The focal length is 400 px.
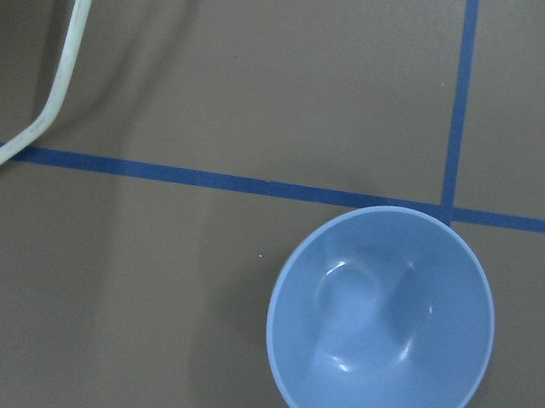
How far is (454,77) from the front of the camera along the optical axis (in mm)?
277

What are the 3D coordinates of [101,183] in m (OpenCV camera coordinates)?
(-0.103, -0.014, 0.239)

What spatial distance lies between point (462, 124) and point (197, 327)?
0.227m

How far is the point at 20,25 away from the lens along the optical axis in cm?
23.1

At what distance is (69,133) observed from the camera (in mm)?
236

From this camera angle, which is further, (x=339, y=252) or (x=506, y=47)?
(x=506, y=47)

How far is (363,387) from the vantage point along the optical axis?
0.821 feet

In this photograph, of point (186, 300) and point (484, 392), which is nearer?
point (186, 300)

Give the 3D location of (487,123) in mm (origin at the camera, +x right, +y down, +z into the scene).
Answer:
(153, -59, 281)

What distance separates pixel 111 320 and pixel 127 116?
0.126 m

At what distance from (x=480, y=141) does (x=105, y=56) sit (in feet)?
0.841

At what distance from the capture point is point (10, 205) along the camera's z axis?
0.232 m

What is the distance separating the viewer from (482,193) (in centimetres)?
28.1

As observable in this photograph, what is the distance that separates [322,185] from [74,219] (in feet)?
0.510

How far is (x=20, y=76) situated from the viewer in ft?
0.755

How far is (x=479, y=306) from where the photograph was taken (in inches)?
9.52

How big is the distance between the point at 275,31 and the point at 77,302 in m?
0.209

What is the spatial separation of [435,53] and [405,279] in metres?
0.156

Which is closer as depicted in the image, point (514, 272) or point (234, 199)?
point (234, 199)

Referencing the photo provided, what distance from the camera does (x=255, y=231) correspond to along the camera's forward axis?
0.256m

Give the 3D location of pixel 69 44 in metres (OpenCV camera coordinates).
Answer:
(-0.116, -0.092, 0.225)
